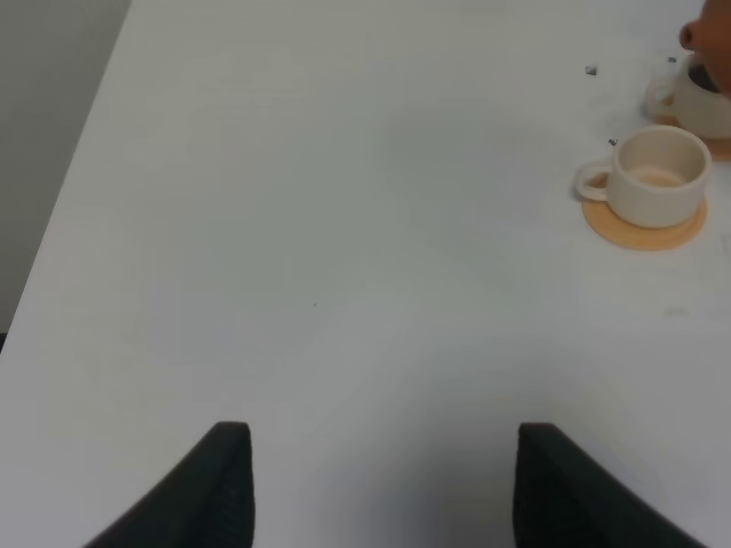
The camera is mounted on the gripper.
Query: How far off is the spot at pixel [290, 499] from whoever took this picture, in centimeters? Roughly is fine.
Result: ~34 centimeters
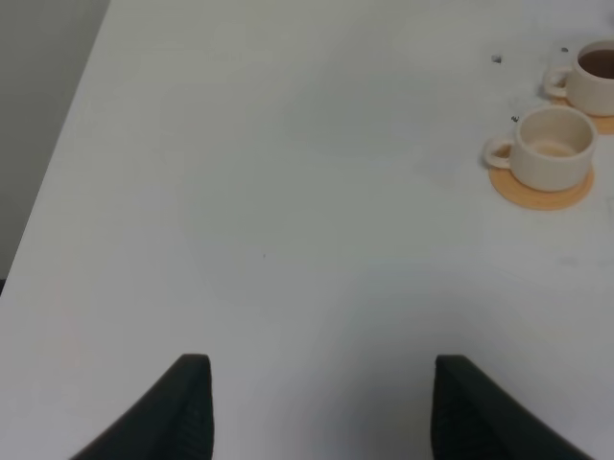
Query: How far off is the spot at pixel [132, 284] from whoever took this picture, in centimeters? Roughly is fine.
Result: ~41 centimeters
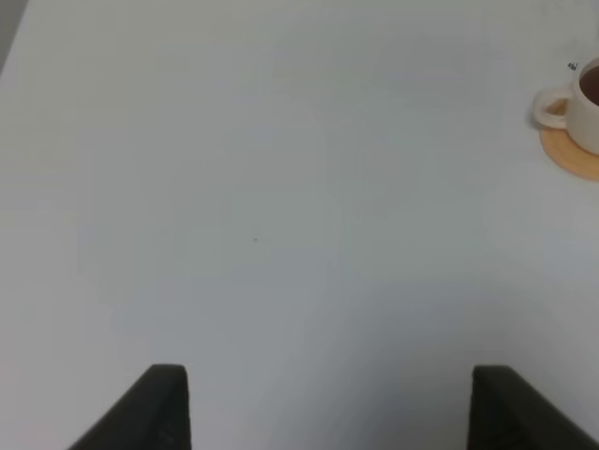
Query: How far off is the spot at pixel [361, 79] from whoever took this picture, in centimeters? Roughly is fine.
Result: ~46 centimeters
